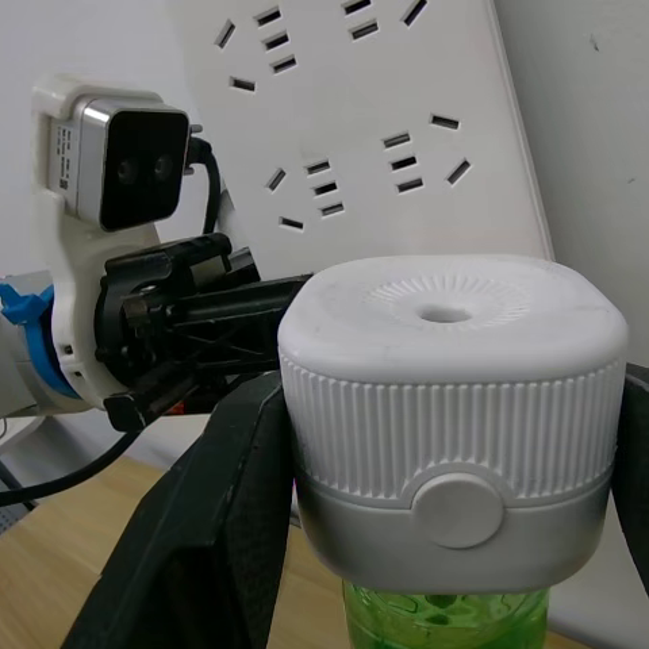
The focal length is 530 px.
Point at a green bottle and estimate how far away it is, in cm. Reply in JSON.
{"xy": [444, 618], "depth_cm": 8.9}
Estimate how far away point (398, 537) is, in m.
0.079
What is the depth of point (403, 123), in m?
0.153
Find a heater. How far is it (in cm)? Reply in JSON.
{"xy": [450, 392], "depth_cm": 7.1}
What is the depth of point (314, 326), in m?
0.080
